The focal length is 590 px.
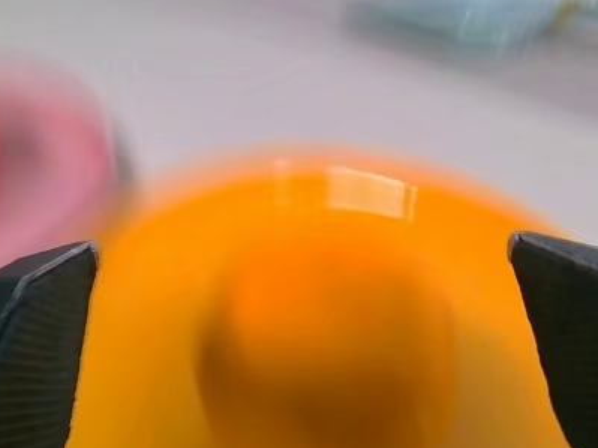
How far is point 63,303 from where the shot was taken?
3.22 inches

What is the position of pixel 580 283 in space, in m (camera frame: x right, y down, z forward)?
(0.038, 0.008, 0.084)

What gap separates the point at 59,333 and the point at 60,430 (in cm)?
1.3

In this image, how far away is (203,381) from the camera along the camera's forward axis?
7.36 inches

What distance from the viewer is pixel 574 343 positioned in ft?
0.28

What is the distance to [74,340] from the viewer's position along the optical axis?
86 millimetres

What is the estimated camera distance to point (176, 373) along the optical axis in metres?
0.19

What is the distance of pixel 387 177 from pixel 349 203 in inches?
0.76

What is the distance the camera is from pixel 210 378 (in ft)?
0.62

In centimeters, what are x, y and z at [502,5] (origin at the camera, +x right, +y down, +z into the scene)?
(14.9, -16.1, 45.1)

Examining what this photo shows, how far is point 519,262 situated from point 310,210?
159 mm

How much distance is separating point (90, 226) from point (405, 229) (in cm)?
13.0

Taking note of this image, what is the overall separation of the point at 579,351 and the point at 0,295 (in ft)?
0.25

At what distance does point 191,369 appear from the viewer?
191mm

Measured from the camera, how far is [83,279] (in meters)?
0.09

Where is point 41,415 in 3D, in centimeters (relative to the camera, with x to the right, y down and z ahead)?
(-3.2, 2.4, 7.2)

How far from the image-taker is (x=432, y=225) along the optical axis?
0.810 ft
